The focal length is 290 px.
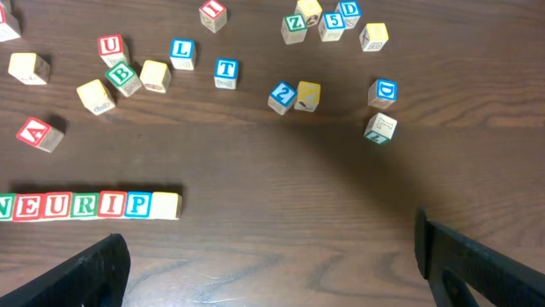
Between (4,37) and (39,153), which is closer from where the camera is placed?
(39,153)

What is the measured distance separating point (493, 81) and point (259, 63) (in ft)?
1.286

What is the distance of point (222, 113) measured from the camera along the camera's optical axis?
16.10 inches

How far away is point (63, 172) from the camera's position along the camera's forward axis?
1.190ft

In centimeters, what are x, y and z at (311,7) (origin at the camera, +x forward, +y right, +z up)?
(43.7, 6.0, 22.5)

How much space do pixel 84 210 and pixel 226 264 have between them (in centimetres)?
18.0

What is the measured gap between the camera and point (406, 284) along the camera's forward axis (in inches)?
14.92

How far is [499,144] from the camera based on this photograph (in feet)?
1.476

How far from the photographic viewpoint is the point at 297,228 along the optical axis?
1.247ft

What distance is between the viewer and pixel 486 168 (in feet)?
1.432

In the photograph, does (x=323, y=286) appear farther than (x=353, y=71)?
No

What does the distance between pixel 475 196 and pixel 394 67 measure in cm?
22.9

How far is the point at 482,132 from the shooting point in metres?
0.451

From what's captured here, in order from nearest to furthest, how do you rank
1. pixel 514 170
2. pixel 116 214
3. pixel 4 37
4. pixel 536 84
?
1. pixel 116 214
2. pixel 4 37
3. pixel 514 170
4. pixel 536 84

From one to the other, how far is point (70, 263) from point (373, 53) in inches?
19.28

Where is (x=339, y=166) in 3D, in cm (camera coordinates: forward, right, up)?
(40.9, 9.5, -1.8)

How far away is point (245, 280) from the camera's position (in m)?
0.357

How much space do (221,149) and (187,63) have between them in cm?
13.2

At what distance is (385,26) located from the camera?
1.456 ft

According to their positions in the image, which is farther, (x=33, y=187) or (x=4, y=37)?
(x=4, y=37)

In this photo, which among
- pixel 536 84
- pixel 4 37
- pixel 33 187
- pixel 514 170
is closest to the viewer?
pixel 33 187

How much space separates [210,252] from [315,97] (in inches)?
9.77

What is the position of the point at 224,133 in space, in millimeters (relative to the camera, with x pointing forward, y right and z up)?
(402, -67, 28)
